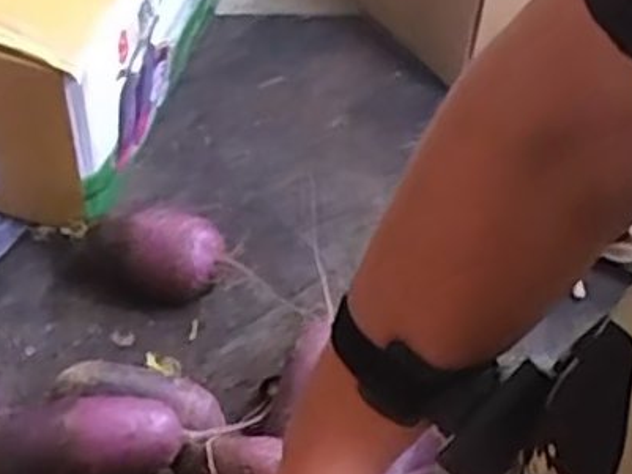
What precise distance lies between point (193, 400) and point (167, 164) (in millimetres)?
318

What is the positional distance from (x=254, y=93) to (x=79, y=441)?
481 millimetres

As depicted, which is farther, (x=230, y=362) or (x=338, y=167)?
(x=338, y=167)

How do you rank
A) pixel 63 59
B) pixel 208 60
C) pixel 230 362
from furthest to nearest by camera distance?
pixel 208 60 → pixel 230 362 → pixel 63 59

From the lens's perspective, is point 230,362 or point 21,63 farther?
point 230,362

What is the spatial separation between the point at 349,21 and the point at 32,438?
62.4 cm

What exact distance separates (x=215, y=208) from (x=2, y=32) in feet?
0.92

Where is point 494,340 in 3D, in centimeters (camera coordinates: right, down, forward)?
(8.2, 4.8, 42.5)

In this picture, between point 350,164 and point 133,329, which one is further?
point 350,164

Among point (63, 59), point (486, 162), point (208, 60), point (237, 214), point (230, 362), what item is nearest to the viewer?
point (486, 162)

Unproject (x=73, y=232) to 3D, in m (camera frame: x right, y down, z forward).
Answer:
(-0.228, -0.004, 0.872)

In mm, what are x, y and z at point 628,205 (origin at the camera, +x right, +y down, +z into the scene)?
(130, -13, 388)

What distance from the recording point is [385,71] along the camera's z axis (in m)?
1.03

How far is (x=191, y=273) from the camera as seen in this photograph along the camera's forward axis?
810 mm

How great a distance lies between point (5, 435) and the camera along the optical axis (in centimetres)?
65.2

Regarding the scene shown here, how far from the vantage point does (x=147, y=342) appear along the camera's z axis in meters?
0.82

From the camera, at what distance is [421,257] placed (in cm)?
39.9

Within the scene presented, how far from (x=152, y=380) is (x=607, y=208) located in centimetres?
44.6

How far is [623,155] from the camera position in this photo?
36.6 cm

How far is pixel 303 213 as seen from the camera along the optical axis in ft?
3.02

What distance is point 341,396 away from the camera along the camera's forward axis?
450 mm

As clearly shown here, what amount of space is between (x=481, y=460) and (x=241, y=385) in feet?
1.25

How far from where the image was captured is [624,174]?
37.3cm
